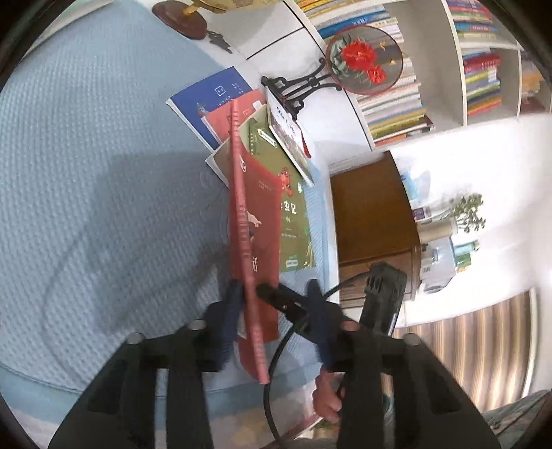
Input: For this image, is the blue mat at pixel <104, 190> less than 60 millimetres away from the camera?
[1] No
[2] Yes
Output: 1
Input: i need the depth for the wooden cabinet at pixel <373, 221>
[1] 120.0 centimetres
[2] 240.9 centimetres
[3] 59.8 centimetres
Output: 3
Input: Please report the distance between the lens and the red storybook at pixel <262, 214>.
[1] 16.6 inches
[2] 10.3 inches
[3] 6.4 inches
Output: 2
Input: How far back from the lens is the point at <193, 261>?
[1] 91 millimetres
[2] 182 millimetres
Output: 2
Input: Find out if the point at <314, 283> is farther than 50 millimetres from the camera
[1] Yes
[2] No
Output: 1
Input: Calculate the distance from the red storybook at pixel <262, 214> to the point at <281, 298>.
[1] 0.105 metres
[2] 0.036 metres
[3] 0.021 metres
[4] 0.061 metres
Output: 1
